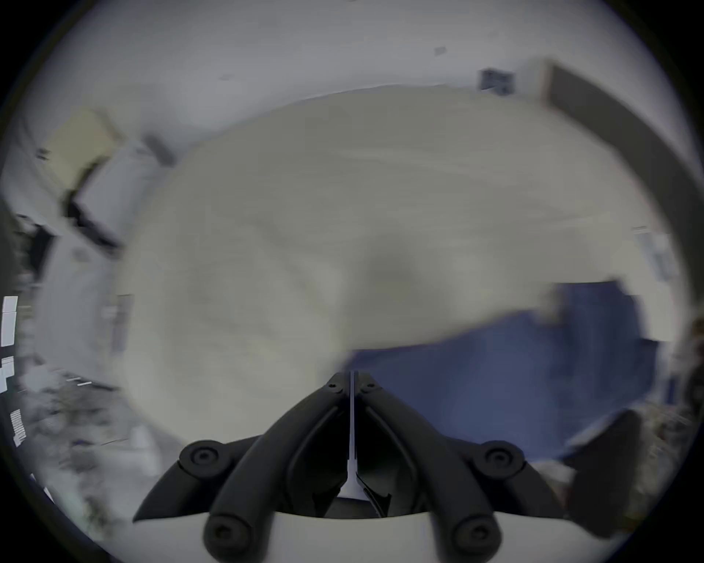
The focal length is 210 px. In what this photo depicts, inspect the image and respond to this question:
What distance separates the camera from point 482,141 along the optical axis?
9.81 inches

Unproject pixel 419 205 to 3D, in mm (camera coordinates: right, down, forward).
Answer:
(83, -96, 239)

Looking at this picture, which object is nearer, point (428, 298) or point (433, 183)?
point (428, 298)

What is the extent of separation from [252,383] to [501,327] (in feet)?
0.951

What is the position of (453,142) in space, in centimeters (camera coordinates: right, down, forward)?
(16.6, -23.0, 26.7)

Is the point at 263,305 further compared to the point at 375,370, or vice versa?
the point at 263,305

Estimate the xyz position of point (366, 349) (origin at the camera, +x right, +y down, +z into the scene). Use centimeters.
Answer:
(1.4, 6.6, 19.7)

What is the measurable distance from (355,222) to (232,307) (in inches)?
8.85

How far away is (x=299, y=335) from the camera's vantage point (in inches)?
9.05

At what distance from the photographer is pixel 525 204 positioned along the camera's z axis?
18.8cm

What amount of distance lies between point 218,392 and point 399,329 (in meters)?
0.281

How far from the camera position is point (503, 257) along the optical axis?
17.9cm

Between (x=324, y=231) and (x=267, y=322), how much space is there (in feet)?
0.470

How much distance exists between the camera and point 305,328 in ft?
0.753

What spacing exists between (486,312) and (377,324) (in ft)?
0.349

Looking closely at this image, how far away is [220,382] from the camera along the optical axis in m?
0.251

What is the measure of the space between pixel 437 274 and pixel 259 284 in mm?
236

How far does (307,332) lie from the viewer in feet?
0.746

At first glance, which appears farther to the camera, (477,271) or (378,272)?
(378,272)

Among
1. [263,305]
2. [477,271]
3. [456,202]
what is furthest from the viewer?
[263,305]

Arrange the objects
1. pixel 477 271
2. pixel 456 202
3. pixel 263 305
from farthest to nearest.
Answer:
pixel 263 305 → pixel 456 202 → pixel 477 271

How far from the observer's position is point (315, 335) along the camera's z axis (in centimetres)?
22.3

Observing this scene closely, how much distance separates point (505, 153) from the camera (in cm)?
22.6
